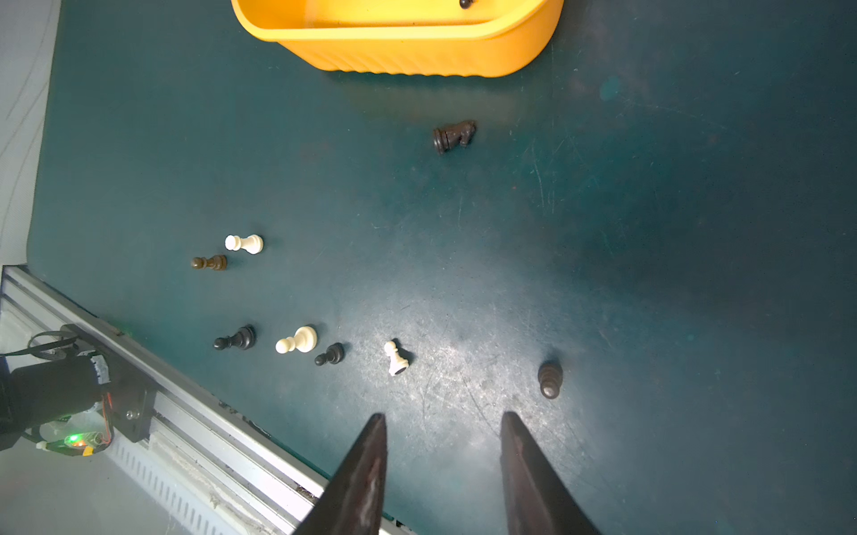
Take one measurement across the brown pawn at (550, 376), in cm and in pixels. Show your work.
Physical span ~ 2.6 cm
Edges: (550, 361), (550, 399)
Span in the image = 399 - 361 = 38 px
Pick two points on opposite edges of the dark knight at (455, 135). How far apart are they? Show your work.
Physical span ~ 3.3 cm
Edges: (433, 142), (475, 130)
Span in the image = sqrt((475 - 433)**2 + (142 - 130)**2) = 44 px
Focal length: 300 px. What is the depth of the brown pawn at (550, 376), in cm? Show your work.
Distance from the camera = focal length * physical span / span in the image = 300 * 2.6 / 38 = 20.5 cm
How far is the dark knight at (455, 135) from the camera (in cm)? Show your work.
Distance from the camera = focal length * physical span / span in the image = 300 * 3.3 / 44 = 22.5 cm
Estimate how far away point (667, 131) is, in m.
0.191
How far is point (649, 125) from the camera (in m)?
0.194
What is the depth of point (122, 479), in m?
0.372
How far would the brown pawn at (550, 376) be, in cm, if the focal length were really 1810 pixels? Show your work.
Distance from the camera = focal length * physical span / span in the image = 1810 * 2.6 / 38 = 123.8 cm
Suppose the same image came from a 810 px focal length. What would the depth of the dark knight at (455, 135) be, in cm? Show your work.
Distance from the camera = focal length * physical span / span in the image = 810 * 3.3 / 44 = 60.8 cm
